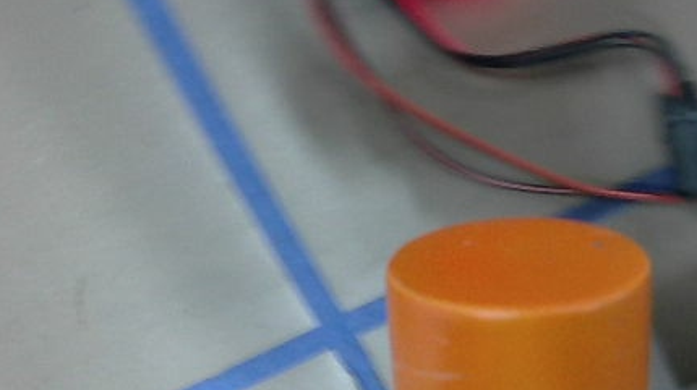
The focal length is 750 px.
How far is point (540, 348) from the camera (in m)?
0.111
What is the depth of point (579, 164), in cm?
25.8
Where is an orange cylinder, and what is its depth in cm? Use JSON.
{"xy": [522, 376], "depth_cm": 11.2}
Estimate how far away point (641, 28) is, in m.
0.247
